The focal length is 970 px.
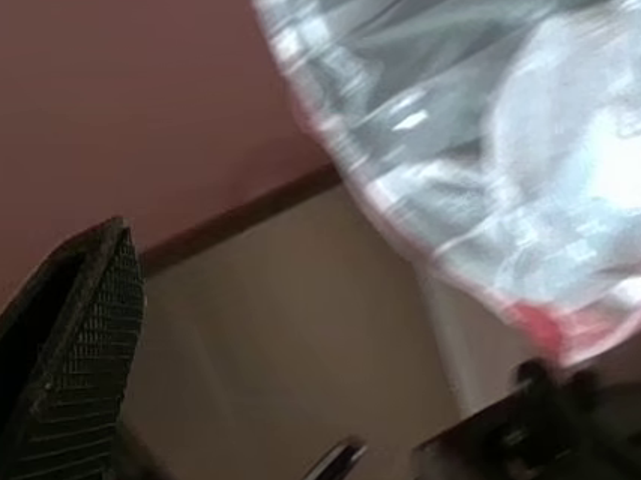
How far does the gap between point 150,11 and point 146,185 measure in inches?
5.98

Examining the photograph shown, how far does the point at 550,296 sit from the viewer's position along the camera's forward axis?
34.5 centimetres

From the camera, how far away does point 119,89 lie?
34.07 inches

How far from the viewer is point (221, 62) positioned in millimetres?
898

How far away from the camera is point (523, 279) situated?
35.6 centimetres

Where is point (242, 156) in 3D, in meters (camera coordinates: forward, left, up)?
(0.933, 0.072, 0.078)

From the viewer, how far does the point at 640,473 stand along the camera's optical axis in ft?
1.68

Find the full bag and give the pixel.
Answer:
(556, 5)

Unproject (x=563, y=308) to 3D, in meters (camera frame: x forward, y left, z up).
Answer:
(0.339, -0.086, -0.024)

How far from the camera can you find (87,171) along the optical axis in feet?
2.87

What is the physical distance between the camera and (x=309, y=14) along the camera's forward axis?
435 mm

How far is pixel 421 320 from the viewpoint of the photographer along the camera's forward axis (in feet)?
3.98
